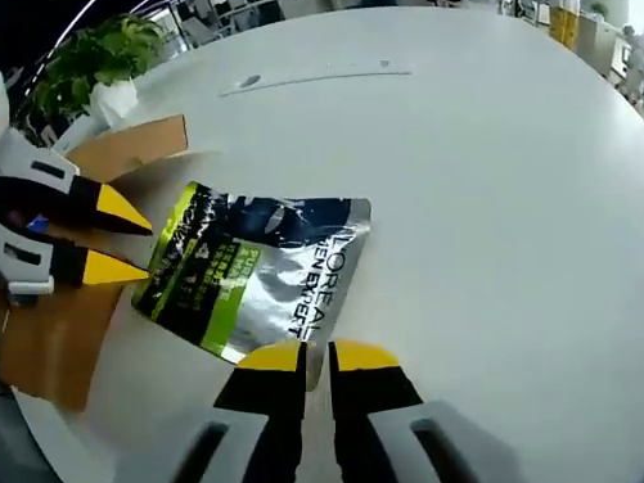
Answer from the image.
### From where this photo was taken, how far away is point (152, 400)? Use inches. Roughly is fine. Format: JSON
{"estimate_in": 5}

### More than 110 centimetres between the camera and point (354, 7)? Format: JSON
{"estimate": true}

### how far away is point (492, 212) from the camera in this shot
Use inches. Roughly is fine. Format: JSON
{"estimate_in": 6}

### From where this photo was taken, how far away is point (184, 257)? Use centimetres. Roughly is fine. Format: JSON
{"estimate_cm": 19}

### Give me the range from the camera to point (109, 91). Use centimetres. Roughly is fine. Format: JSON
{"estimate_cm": 44}

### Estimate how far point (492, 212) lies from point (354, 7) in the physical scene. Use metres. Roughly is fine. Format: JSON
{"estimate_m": 2.93}

